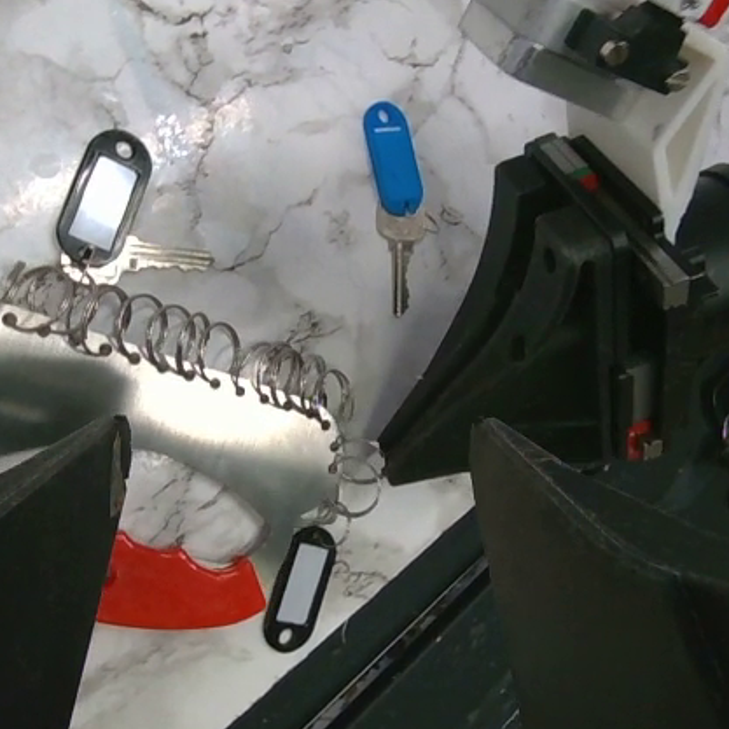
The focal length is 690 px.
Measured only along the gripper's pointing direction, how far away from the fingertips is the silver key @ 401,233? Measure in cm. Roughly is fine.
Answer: 15 cm
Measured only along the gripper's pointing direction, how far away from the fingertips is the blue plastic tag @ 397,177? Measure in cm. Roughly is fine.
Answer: 16 cm
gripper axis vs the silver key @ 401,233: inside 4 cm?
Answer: no
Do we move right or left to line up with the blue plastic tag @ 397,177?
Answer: right
